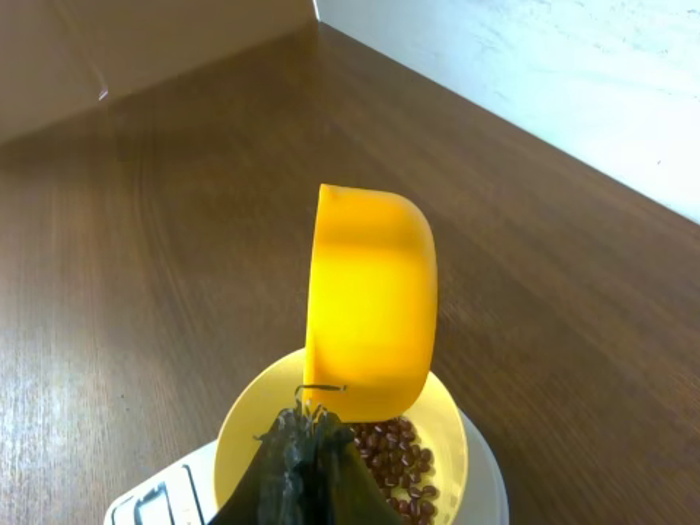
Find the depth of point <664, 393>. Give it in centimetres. 30.5cm from the camera.
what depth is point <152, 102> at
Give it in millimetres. About 773mm from the camera.
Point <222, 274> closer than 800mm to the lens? yep
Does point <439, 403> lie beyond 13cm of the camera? yep
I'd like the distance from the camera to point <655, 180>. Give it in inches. Depth: 16.4in.
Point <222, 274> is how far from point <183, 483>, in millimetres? roughly 204mm
